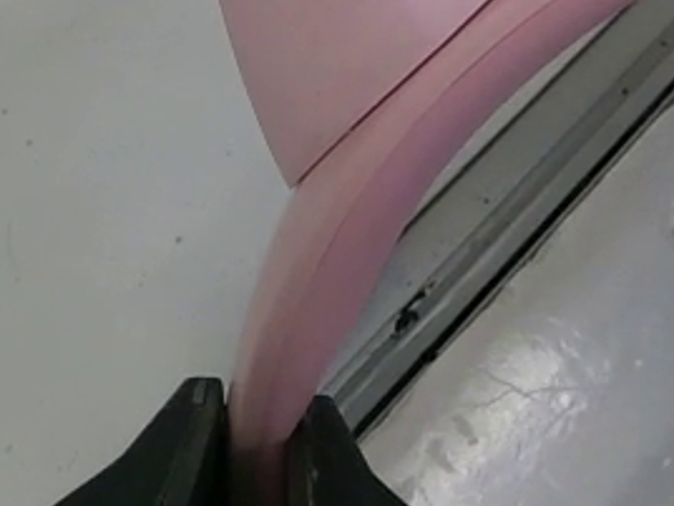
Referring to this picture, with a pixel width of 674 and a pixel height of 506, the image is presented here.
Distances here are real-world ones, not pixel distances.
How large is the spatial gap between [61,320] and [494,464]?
0.540 feet

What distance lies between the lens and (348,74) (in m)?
0.119

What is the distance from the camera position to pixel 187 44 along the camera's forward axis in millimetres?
369

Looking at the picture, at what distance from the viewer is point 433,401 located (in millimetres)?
363

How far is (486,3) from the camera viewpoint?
113 mm

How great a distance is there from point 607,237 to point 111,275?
0.658 ft

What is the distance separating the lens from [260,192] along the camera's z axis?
365 millimetres

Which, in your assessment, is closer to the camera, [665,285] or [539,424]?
[539,424]

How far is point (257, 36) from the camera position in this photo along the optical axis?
12.7 centimetres

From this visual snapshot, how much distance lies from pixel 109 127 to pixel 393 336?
0.129m

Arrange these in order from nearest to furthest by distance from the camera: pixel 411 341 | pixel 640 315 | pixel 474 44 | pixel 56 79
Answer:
pixel 474 44 < pixel 56 79 < pixel 411 341 < pixel 640 315

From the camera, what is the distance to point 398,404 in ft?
1.177

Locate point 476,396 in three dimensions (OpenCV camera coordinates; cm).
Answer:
(5.2, 5.4, 36.9)

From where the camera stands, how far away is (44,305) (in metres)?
0.327

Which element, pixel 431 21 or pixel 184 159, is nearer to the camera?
pixel 431 21

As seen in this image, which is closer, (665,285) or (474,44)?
(474,44)

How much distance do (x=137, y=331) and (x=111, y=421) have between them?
32mm

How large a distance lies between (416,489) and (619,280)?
0.125 meters

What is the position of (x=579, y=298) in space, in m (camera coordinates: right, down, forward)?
(0.096, 0.018, 0.395)

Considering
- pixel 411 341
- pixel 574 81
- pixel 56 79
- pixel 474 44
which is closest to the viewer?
pixel 474 44

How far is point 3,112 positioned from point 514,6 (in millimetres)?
265

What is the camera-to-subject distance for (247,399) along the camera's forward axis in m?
0.123

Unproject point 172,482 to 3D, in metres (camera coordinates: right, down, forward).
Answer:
(-0.017, 0.024, 0.101)
